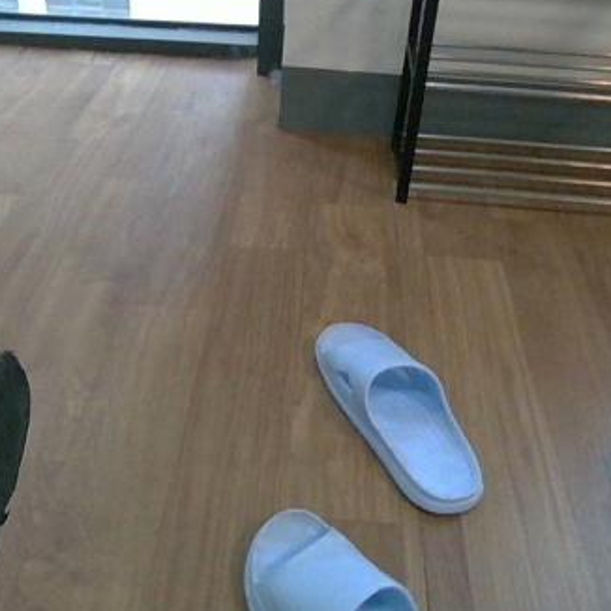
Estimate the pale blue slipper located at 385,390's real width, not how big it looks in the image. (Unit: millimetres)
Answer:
approx. 91 mm
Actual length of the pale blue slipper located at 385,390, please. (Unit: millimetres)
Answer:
approx. 224 mm
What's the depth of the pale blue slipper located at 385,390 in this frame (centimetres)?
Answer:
approx. 75 cm
